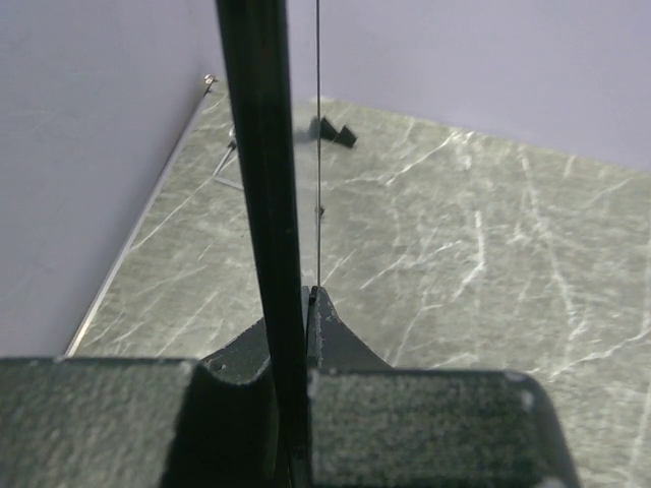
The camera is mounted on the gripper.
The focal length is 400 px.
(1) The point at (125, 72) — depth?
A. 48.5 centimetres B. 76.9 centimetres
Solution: A
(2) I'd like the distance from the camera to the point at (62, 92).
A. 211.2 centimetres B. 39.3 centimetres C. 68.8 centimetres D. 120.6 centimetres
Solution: B
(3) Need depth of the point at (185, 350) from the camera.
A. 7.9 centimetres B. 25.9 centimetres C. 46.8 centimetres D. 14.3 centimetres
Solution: C
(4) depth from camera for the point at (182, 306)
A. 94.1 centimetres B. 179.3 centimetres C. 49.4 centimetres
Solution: C
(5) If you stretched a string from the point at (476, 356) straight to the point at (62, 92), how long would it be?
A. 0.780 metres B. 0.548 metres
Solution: B
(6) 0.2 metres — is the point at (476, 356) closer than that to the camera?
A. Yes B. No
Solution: B
